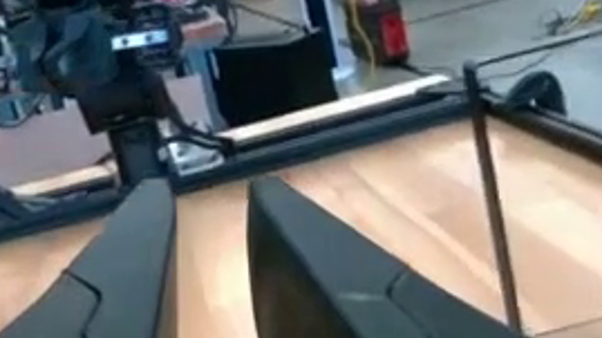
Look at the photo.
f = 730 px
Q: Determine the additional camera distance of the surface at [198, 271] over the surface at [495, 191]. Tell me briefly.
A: The range offset of the surface at [198, 271] beyond the surface at [495, 191] is 9.5 inches.
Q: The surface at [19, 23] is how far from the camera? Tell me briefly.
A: From the viewpoint of this photo, the surface at [19, 23] is 22.3 inches away.
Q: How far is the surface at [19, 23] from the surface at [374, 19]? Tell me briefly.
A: The distance from the surface at [19, 23] to the surface at [374, 19] is 106.0 inches.
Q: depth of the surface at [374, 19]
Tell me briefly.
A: The surface at [374, 19] has a depth from the camera of 124.2 inches.
